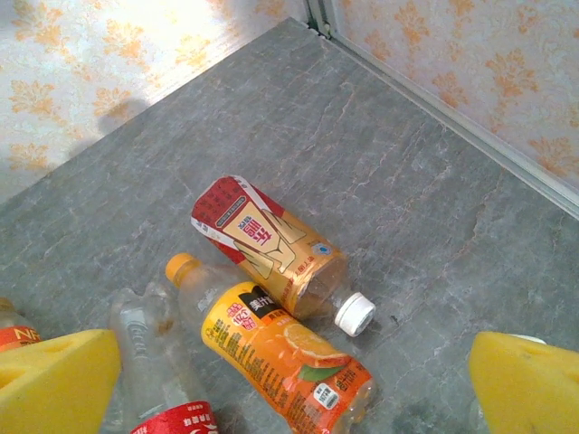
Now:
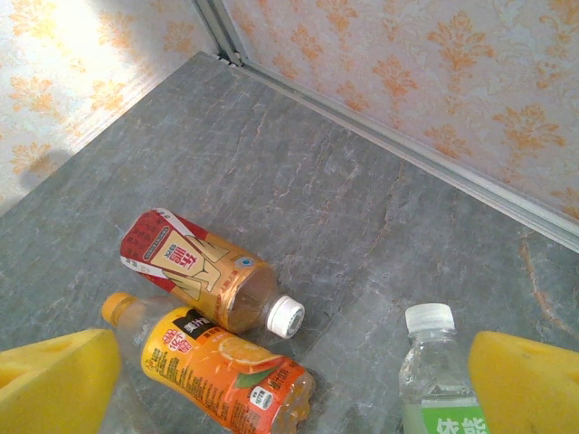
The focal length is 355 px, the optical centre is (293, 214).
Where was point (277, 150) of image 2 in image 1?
[361, 135]
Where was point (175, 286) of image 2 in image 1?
[245, 259]
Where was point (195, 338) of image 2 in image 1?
[260, 317]
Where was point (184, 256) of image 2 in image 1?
[258, 230]
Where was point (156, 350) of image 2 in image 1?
[219, 321]
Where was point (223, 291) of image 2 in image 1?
[296, 275]
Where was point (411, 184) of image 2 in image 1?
[509, 198]
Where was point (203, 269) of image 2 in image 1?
[277, 248]
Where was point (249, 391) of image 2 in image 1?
[313, 385]
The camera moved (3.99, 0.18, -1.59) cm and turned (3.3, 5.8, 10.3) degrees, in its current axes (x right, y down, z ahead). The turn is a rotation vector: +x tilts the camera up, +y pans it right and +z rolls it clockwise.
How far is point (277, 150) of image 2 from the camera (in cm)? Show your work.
Match in image 1: (361, 135)
Lens distortion: small
With the camera's turn undone = (361, 135) rotated by (-3.3, -5.8, -10.3) degrees = (311, 150)
Parallax in x = 311 - 277 = 34 px
Pixels from centre = 311 - 293 = 18 px
Depth = (focal length * move right - pixels from centre * move ahead) / parallax = (355 * 3.99 - 18 * (-1.59)) / 34 = (1416.45 - (-28.62)) / 34 = 1445.07 / 34 = 42.5 cm
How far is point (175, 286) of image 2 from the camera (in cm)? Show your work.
Match in image 1: (245, 259)
Lens distortion: small
With the camera's turn undone = (245, 259) rotated by (-3.3, -5.8, -10.3) degrees = (218, 292)
Parallax in x = 218 - 175 = 43 px
Pixels from centre = 218 - 293 = -75 px
Depth = (focal length * move right - pixels from centre * move ahead) / parallax = (355 * 3.99 - (-75) * (-1.59)) / 43 = (1416.45 - 119.25) / 43 = 1297.2 / 43 = 30.2 cm
